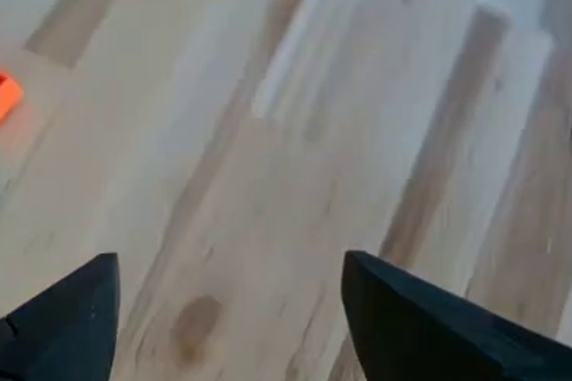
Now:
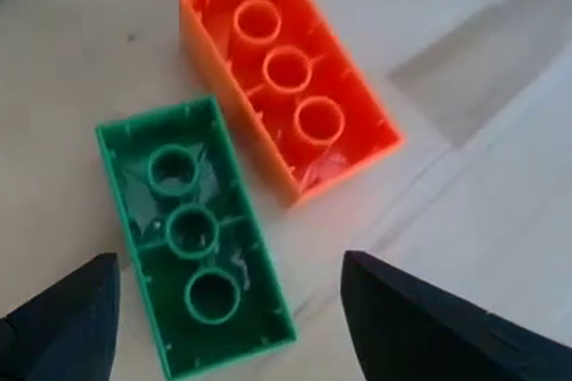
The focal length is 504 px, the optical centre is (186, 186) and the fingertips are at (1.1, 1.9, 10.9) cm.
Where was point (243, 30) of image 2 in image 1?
out of view
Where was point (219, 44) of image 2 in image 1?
out of view
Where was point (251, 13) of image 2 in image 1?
out of view
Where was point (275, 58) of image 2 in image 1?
out of view
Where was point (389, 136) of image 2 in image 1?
[1, 78]
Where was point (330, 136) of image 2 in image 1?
out of view
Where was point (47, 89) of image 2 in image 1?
out of view
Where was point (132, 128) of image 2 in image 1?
out of view
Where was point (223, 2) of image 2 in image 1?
out of view
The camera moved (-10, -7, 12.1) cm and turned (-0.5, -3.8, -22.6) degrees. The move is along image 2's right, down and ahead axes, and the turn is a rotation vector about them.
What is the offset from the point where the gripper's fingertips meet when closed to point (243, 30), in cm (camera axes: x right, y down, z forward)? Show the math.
In image 1: out of view, so can't triangulate
Depth ≈ 14.2 cm
Right of the camera = (x - centre x) * depth / focal length = (243 - 186) * 14.2 / 504 = 1.6 cm
Down from the camera = (y - centre y) * depth / focal length = (30 - 186) * 14.2 / 504 = -4.4 cm
From the fingertips = (right, down, depth) - fingertips = (1.6, -4.4, 14.2) - (1.1, 1.9, 10.9) = (0.5, -6.3, 3.3) cm
Would the fingertips close on that exact spot? no
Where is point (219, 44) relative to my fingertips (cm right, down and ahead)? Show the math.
In image 1: out of view, so can't triangulate
Depth ≈ 14.9 cm
Right of the camera = (x - centre x) * depth / focal length = (219 - 186) * 14.9 / 504 = 1.0 cm
Down from the camera = (y - centre y) * depth / focal length = (44 - 186) * 14.9 / 504 = -4.2 cm
From the fingertips = (right, down, depth) - fingertips = (1.0, -4.2, 14.9) - (1.1, 1.9, 10.9) = (-0.1, -6.1, 4.0) cm
Would the fingertips close on that exact spot? no
